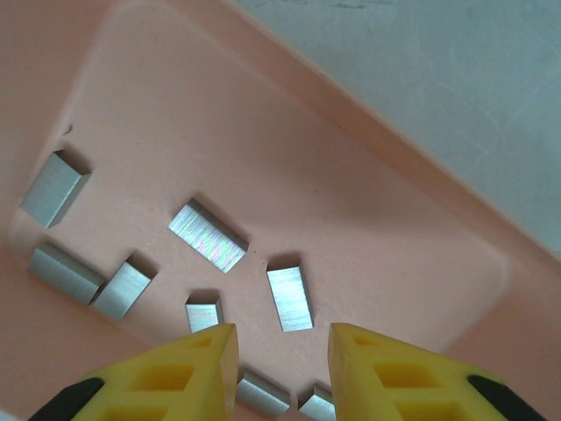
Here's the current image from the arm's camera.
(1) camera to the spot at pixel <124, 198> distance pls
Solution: About 12.4cm.
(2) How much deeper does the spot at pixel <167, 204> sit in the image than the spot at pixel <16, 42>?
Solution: About 3.6cm.
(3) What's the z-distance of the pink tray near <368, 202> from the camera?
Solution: About 11.7cm.
